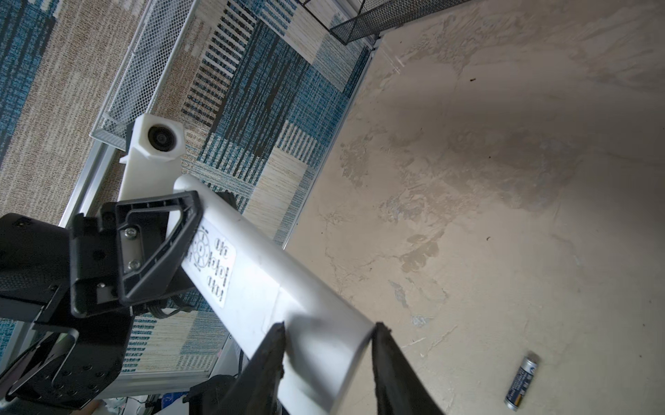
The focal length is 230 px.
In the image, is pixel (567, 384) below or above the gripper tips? below
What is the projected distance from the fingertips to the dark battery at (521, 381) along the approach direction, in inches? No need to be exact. approximately 2 in
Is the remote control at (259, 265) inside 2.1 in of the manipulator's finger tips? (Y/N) Y
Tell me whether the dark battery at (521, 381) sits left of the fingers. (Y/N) N
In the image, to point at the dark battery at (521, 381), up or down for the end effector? down
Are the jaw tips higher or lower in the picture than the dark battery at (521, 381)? higher
